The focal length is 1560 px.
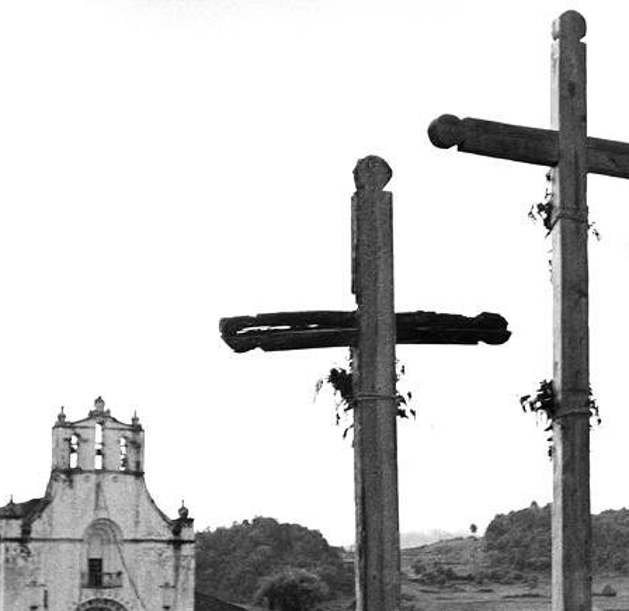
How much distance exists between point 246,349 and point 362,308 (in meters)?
0.81

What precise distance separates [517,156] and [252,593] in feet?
235

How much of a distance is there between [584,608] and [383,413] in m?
1.73

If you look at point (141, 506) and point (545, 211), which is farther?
point (141, 506)

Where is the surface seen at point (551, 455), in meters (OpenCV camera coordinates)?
(1.51, 0.96, 9.89)

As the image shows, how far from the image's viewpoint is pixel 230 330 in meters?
10.0

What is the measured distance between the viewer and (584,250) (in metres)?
9.97

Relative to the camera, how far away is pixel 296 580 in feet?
192

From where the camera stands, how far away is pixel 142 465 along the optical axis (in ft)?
165

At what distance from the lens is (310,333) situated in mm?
9882

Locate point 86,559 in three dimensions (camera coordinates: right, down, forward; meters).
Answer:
(-7.06, 7.87, 48.60)

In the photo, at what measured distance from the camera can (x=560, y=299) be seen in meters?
9.88

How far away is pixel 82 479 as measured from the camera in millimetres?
48998

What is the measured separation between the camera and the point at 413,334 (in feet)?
33.1

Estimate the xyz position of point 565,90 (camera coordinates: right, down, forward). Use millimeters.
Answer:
(1639, -1405, 10186)

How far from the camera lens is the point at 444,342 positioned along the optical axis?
1014 centimetres

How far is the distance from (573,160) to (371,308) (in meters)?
1.64

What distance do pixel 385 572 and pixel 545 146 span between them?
2.91 metres

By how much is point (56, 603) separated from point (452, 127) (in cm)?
4045

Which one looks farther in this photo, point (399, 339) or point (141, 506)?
point (141, 506)

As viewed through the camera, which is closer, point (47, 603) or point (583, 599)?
point (583, 599)
